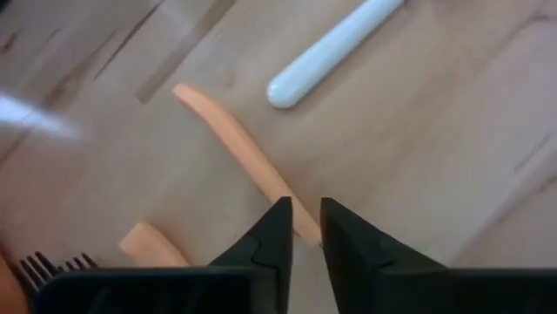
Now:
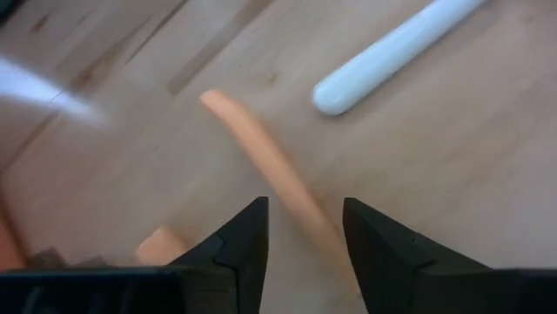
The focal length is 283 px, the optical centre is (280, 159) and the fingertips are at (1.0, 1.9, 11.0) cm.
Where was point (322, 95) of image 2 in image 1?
[275, 91]
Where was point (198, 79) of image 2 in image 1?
[166, 85]
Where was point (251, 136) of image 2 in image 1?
[224, 127]
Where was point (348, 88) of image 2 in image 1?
[295, 84]
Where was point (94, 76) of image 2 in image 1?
[67, 90]
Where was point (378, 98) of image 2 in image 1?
[322, 90]
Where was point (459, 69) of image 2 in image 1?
[387, 60]
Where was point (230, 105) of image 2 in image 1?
[202, 98]
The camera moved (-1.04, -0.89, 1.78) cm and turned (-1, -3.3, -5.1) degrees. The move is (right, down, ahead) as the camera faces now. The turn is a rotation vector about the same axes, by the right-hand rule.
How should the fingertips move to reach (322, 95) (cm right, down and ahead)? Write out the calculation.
Same point in image 1: (275, 91)
Lens distortion: small
Corrected for the turn = (275, 91) rotated by (1, 3.3, 5.1) degrees = (298, 86)
Disparity in x = 298 - 322 = -24 px
Pixels from centre = 298 - 280 = 18 px
Depth = (focal length * move right - pixels from centre * move ahead) / disparity = (283 * (-1.04) - 18 * 1.78) / (-24) = (-294.32 - 32.04) / (-24) = -326.36 / (-24) = 13.6 cm
Right of the camera = (x - centre x) * depth / focal length = (322 - 280) * 13.6 / 283 = 2.0 cm
Down from the camera = (y - centre y) * depth / focal length = (95 - 159) * 13.6 / 283 = -3.1 cm
Offset = (right, down, depth) - fingertips = (2.0, -3.1, 13.6) - (1.0, 1.9, 11.0) = (1.0, -5.0, 2.6) cm
Would the fingertips close on that exact spot? no
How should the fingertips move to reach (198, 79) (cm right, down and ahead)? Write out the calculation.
Same point in image 1: (166, 85)
Lens distortion: small
Corrected for the turn = (166, 85) rotated by (1, 3.3, 5.1) degrees = (191, 72)
Disparity in x = 191 - 198 = -7 px, too small to triangulate
Estimated depth ≈ 15.7 cm
Right of the camera = (x - centre x) * depth / focal length = (198 - 280) * 15.7 / 283 = -4.5 cm
Down from the camera = (y - centre y) * depth / focal length = (79 - 159) * 15.7 / 283 = -4.4 cm
Offset = (right, down, depth) - fingertips = (-4.5, -4.4, 15.7) - (1.0, 1.9, 11.0) = (-5.5, -6.3, 4.7) cm
Would the fingertips close on that exact spot? no
